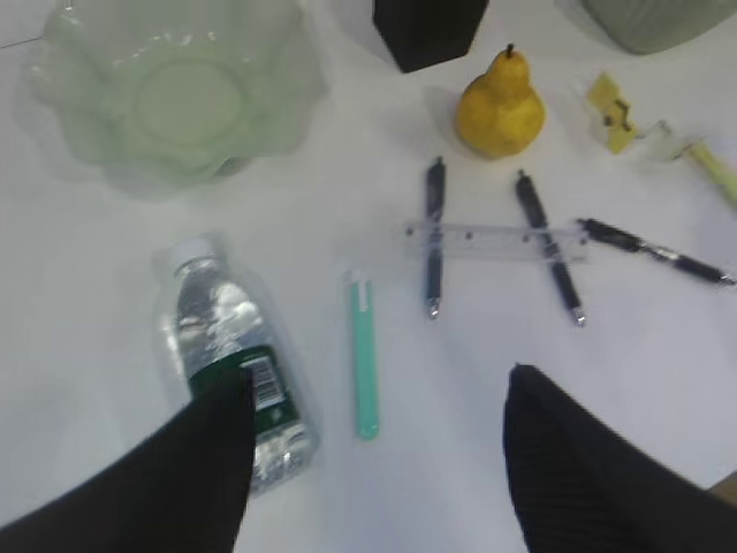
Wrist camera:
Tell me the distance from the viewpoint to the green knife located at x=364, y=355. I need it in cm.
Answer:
42.4 cm.
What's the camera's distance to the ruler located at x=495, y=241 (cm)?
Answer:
47.6 cm.
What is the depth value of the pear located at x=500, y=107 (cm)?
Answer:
46.3 cm.
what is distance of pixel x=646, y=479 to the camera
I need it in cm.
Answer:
7.7 cm.
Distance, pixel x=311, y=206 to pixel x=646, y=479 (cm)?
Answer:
41.2 cm.
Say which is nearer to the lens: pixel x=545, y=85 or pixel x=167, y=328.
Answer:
Pixel x=167, y=328.
